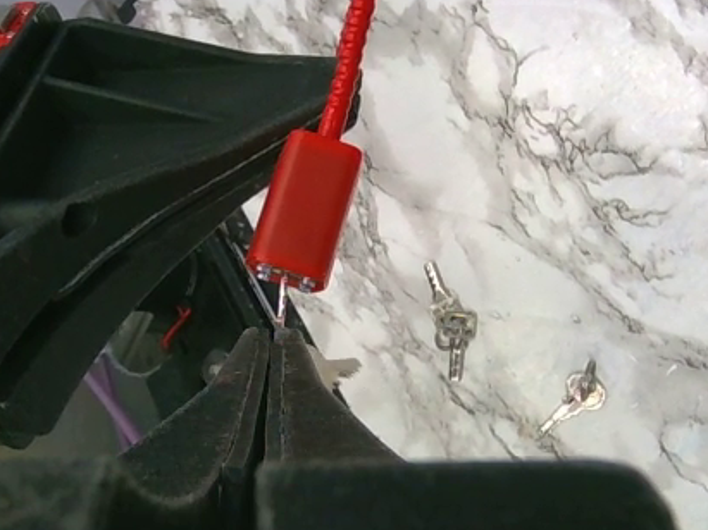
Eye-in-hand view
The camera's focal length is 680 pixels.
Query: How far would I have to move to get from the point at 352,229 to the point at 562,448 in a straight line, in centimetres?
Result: about 18.2 centimetres
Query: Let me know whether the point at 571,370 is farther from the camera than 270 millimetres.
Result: yep
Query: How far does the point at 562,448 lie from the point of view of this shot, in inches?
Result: about 14.5 inches
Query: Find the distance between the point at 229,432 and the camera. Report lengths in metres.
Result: about 0.088 metres
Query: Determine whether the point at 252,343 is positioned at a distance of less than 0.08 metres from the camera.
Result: nope
